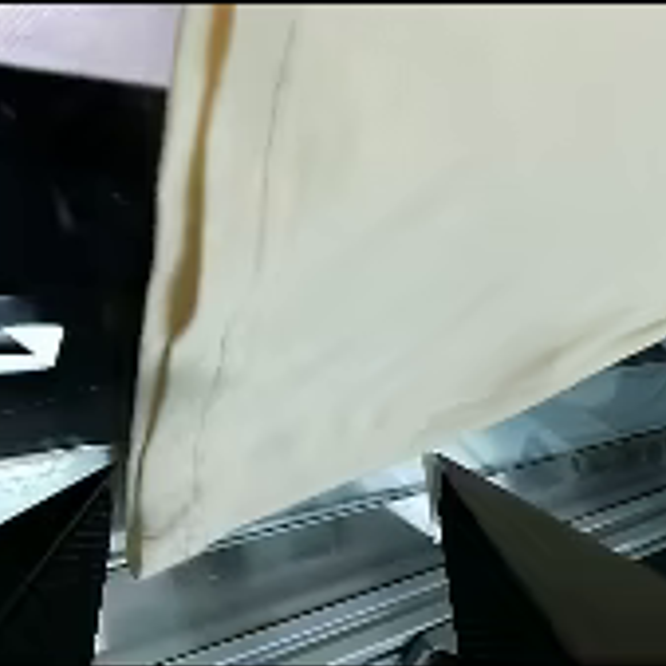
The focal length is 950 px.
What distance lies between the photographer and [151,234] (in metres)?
0.18

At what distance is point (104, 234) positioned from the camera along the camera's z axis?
17.5 cm

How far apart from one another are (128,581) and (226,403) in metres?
0.06

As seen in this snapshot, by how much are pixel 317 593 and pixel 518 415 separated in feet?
0.28

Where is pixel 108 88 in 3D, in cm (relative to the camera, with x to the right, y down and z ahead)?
(-3.8, -4.1, 15.8)

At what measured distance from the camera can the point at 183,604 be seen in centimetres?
26.0

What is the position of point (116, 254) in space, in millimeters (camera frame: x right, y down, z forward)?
(-41, -15, 179)

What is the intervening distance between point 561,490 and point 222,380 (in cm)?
21.9

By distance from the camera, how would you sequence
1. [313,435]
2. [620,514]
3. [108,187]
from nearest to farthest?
[108,187]
[313,435]
[620,514]

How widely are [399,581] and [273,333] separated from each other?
0.16 m

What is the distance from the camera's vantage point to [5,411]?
0.18 m

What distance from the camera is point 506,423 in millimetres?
311

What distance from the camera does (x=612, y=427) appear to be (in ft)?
1.21

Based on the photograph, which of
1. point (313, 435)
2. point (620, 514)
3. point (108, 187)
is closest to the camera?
point (108, 187)

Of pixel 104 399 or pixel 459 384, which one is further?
pixel 459 384

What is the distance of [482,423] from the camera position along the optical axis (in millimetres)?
300

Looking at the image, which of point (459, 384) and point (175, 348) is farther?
point (459, 384)

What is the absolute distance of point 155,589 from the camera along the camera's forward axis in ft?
0.81

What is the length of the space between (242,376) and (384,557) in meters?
0.13

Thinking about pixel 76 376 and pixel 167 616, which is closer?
pixel 76 376

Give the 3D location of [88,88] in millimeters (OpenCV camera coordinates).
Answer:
(-41, -41, 156)

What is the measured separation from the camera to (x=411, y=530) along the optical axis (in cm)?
32.0

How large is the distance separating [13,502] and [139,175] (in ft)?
0.24
